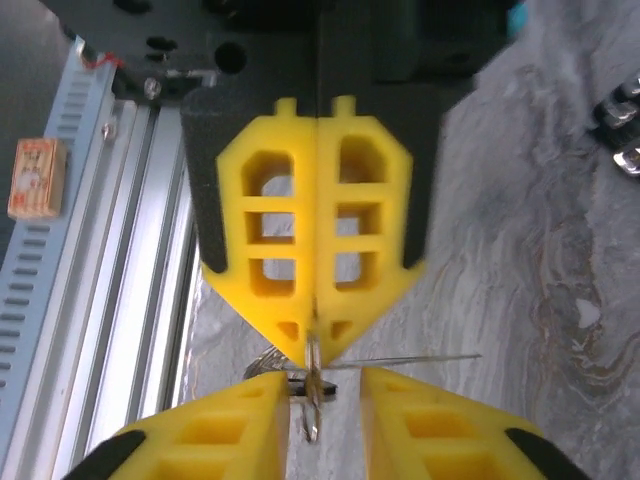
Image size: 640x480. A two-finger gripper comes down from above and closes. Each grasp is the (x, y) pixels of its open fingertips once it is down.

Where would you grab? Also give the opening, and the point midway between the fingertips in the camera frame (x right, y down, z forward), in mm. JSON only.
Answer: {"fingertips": [[9, 185], [79, 180]], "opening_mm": 52, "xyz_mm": [-212, -44, 297]}

